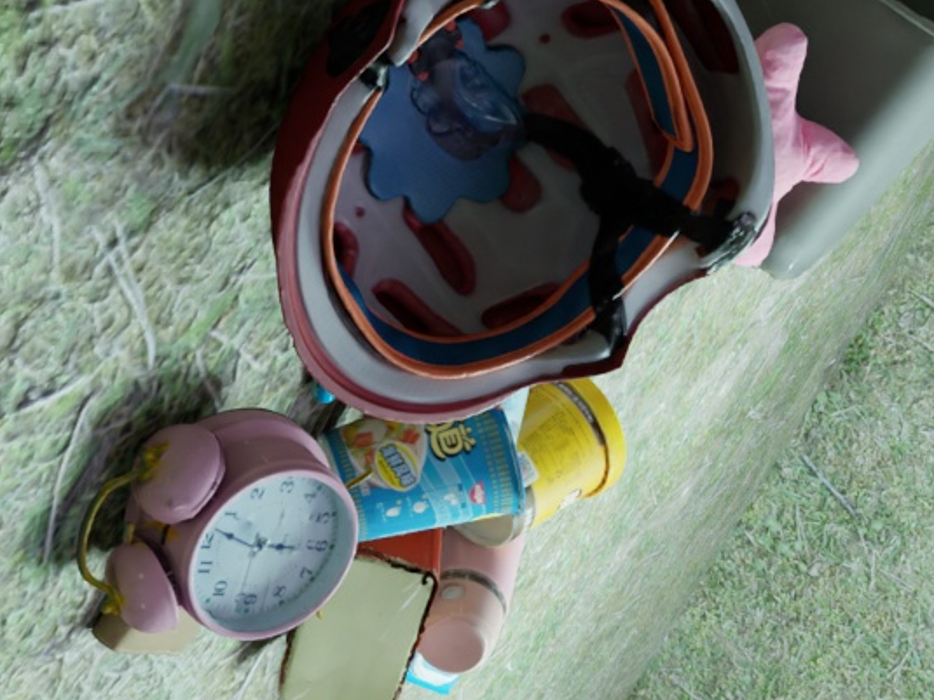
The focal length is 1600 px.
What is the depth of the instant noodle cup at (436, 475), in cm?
98.7
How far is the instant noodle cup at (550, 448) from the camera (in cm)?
120.4
